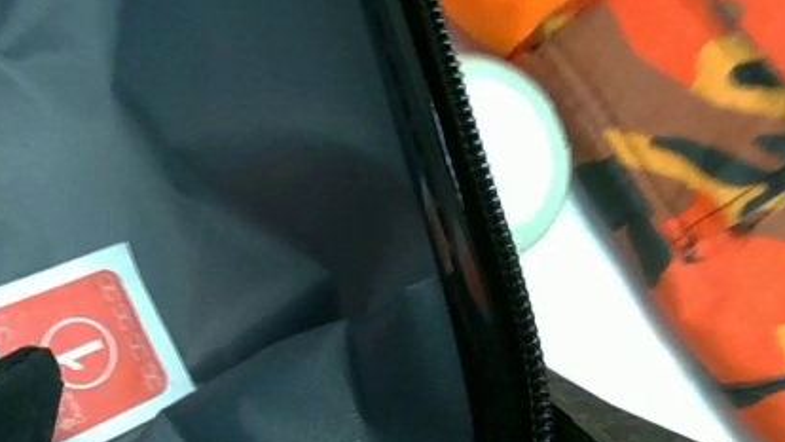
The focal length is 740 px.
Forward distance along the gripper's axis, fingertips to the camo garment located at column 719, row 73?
141 mm
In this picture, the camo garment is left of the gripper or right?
Right
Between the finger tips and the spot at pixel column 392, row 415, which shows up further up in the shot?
The finger tips
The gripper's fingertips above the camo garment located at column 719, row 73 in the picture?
No
